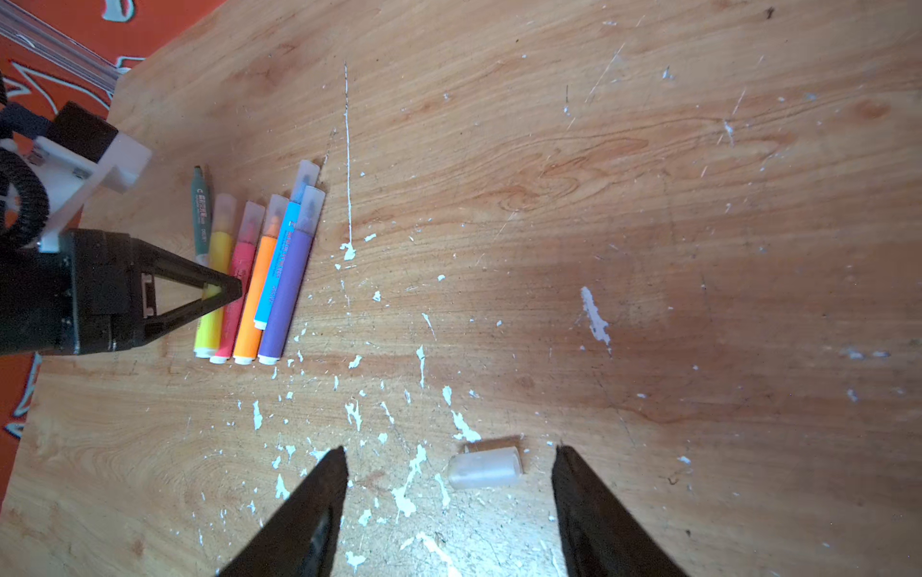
Input: To get the green pen located at (200, 189) out of the picture by the shortest sideways route, do I slide it left or right?
Output: Left
Input: To centre the green pen located at (200, 189) in the shot, which way should the camera pan, left or right?
Output: Left
Input: Is less or more of the orange marker located at (248, 335) found on the photo's right half than on its left half?
Output: Less
Input: A puck slides from the orange marker located at (248, 335) horizontally toward the left border of the image. Will it go over the image's central vertical line?
Output: No
